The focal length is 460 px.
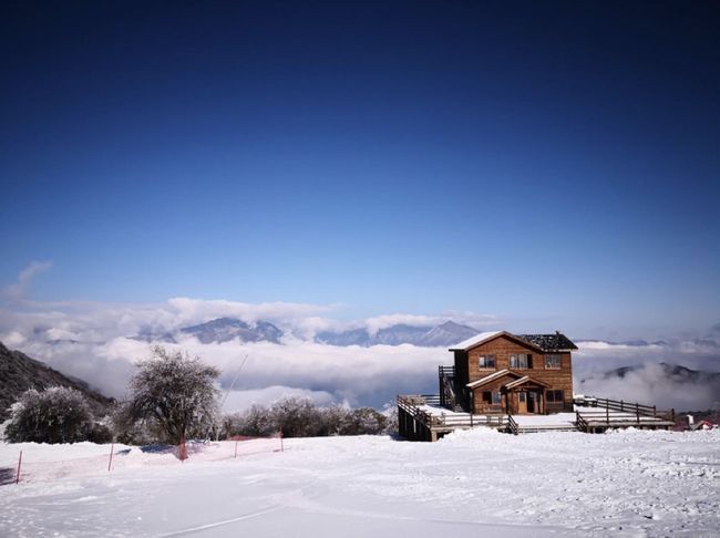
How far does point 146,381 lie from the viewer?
117 feet

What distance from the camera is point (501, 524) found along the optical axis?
39.9 ft

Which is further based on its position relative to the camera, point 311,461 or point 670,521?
point 311,461

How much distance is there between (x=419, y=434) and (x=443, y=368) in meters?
12.7

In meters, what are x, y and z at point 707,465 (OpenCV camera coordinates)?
(13.61, 7.71, 18.22)

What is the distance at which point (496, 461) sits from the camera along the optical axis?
23.2 metres

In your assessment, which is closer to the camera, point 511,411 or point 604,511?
point 604,511

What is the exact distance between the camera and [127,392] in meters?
35.9

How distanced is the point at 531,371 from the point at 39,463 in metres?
40.8

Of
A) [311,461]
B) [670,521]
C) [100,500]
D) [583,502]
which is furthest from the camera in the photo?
[311,461]

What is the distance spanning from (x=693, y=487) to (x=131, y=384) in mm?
35158

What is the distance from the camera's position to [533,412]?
146ft

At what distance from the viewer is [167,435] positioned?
3734cm

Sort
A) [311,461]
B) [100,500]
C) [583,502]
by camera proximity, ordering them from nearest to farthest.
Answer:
[583,502] → [100,500] → [311,461]

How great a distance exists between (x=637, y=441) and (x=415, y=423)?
18.5 meters

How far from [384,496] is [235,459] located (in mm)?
16223

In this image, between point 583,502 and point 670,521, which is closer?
point 670,521

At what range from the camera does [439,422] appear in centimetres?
3662

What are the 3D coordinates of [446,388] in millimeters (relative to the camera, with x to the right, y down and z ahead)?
(9490, 12995, 50719)

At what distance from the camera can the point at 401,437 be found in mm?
49000

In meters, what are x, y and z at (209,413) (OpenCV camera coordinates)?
(-11.80, 11.36, 36.53)

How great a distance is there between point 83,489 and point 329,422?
4995cm

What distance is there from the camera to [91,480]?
21.9 metres
